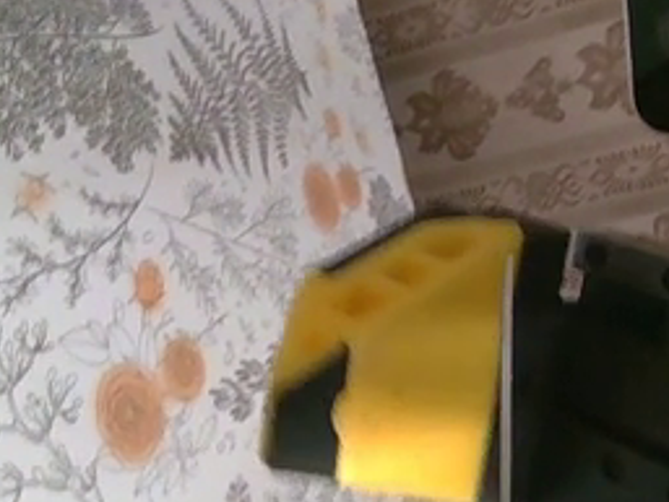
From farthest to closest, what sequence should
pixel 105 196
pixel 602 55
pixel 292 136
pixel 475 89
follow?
pixel 475 89 → pixel 602 55 → pixel 292 136 → pixel 105 196

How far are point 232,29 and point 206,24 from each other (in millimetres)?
25

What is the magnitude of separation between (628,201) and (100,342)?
1.436ft

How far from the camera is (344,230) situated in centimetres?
60.9

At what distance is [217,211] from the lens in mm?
493

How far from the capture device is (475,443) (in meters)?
0.19

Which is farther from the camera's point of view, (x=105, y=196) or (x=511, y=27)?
(x=511, y=27)

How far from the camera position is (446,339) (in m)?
0.18

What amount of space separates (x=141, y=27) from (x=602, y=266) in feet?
1.03

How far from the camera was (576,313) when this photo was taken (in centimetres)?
20.9

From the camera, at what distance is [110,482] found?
0.39 m

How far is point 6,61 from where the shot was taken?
392 mm

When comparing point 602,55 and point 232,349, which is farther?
point 602,55

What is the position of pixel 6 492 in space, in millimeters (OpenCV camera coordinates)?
(-106, 79, 348)

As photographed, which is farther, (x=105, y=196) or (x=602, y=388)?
(x=105, y=196)

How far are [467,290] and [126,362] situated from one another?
0.25 m

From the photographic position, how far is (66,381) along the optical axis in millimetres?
383

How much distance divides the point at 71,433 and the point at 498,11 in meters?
0.47

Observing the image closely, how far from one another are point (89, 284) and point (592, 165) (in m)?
0.43

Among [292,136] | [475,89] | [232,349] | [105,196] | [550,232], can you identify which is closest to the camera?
[550,232]

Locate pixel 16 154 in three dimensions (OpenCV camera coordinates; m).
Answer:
(-0.113, -0.035, 0.385)

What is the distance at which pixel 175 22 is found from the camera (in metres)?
0.50

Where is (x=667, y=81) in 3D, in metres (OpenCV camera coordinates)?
(0.060, -0.031, 0.177)
